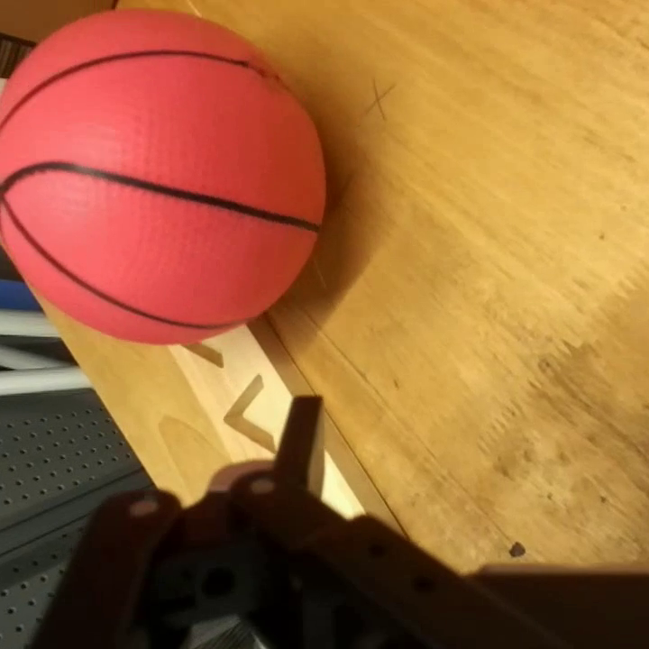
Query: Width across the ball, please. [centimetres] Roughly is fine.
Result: 11 centimeters.
